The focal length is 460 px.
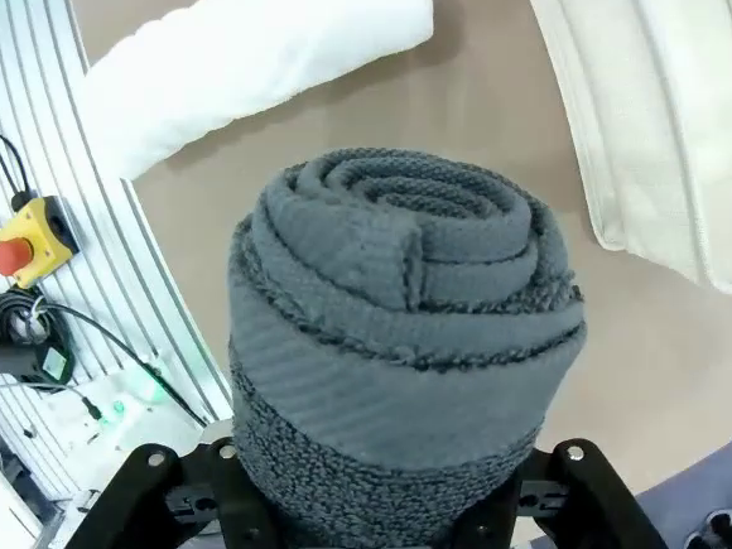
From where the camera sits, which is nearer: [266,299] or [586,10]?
[266,299]

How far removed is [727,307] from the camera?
336 millimetres

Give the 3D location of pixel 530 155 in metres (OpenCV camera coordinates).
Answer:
(0.116, -0.083, 0.302)

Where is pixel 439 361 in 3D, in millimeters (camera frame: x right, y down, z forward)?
(11, 13, 69)

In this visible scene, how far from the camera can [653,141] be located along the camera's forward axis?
0.206 metres

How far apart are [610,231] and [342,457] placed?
0.295 meters

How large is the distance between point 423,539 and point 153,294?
0.474 meters

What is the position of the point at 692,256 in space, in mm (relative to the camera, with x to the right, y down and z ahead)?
(180, -10, 209)

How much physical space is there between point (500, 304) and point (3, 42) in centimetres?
64.3

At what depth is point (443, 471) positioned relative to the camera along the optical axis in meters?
0.078

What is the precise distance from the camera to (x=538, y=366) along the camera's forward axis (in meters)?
0.076

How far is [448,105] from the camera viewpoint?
29.2 centimetres

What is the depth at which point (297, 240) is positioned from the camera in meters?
0.074

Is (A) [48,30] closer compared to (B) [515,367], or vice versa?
(B) [515,367]

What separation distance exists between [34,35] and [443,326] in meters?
0.598

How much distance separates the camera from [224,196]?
0.310 m

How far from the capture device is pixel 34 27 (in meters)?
0.388

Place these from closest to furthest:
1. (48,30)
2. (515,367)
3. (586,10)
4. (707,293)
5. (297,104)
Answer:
(515,367) < (586,10) < (297,104) < (707,293) < (48,30)

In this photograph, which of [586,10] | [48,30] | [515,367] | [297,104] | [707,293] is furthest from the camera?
[48,30]

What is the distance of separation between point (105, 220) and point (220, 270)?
239mm

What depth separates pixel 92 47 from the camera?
0.900 feet

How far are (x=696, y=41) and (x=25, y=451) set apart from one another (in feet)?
3.242

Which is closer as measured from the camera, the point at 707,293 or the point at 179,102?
the point at 179,102
